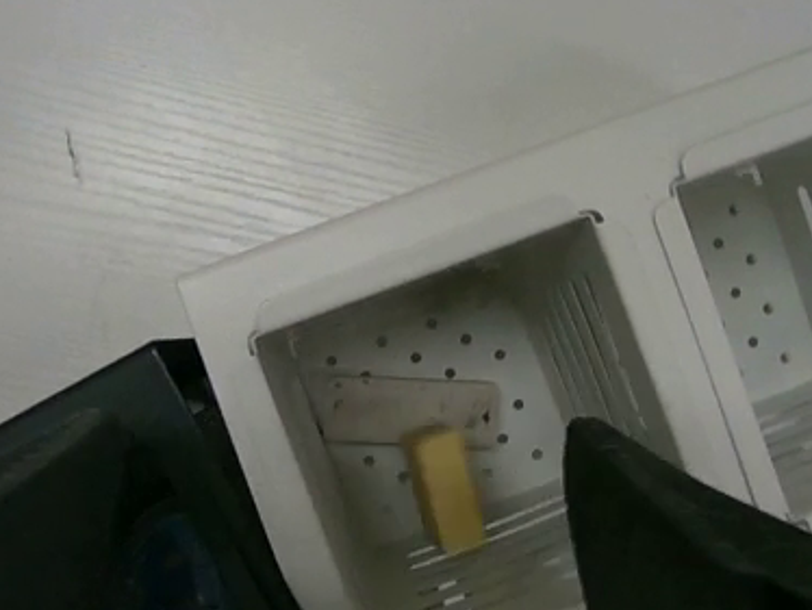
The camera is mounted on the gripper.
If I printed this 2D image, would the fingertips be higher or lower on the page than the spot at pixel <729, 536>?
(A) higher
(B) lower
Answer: A
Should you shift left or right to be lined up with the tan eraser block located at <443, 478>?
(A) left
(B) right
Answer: B
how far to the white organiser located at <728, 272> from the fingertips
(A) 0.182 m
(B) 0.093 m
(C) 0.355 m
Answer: A
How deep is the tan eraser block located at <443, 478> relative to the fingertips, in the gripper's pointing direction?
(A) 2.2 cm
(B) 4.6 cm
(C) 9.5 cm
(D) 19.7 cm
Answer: B
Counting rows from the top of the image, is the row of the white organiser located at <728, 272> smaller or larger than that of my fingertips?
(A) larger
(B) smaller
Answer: B
